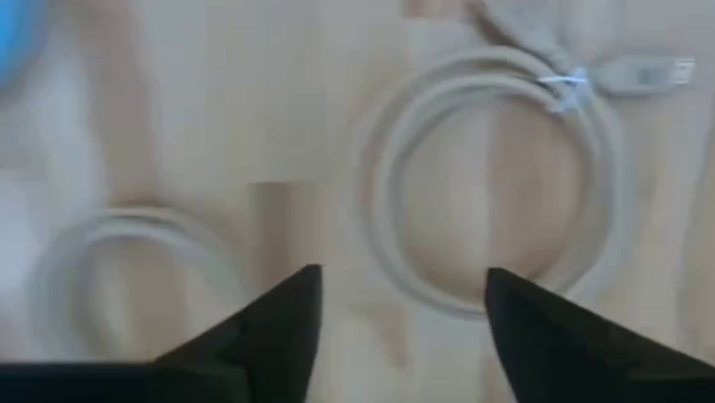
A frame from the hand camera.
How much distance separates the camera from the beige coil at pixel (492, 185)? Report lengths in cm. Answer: 21.9 centimeters.
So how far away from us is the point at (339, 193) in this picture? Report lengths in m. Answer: 0.228 meters.
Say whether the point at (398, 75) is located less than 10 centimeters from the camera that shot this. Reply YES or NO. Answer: NO.
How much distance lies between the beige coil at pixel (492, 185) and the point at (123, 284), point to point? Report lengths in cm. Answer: 23.0 centimeters.
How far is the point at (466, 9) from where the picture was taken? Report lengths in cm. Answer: 19.9 centimeters.
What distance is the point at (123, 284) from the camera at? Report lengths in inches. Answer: 10.0 inches.
